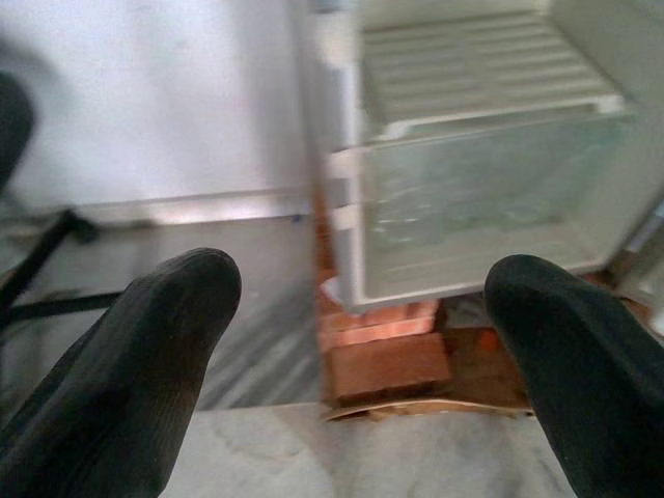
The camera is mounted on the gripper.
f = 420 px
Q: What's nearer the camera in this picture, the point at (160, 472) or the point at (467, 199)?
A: point at (160, 472)
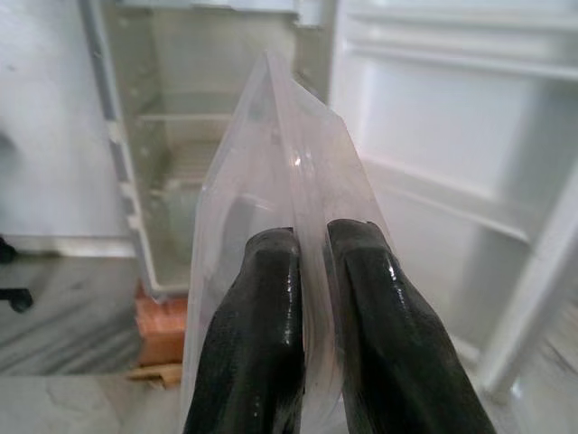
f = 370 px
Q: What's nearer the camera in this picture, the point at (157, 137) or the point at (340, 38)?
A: point at (340, 38)
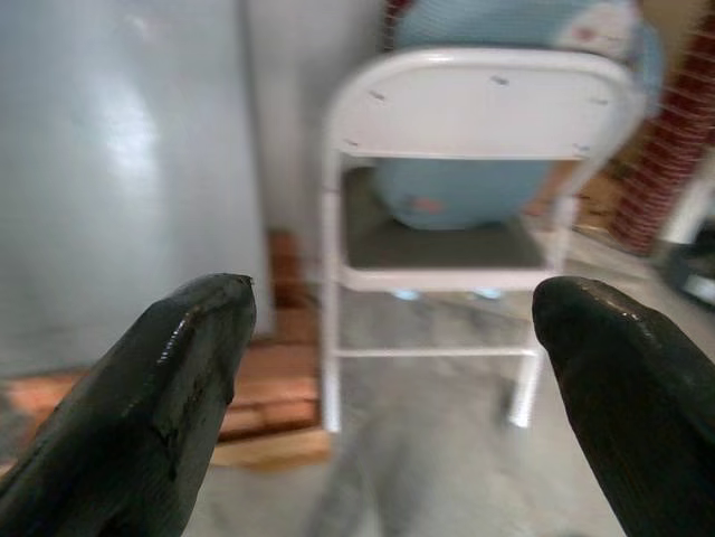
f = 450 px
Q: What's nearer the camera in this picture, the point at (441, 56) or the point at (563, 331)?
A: point at (563, 331)
